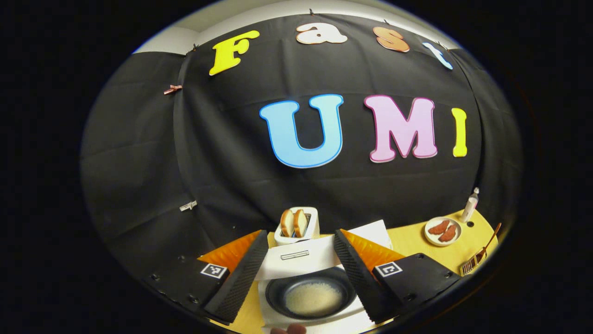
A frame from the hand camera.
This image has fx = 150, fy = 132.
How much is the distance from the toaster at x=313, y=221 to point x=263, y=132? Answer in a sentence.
I'd say 428 mm.

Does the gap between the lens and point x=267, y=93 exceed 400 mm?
yes

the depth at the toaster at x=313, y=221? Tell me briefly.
Depth: 470 mm.

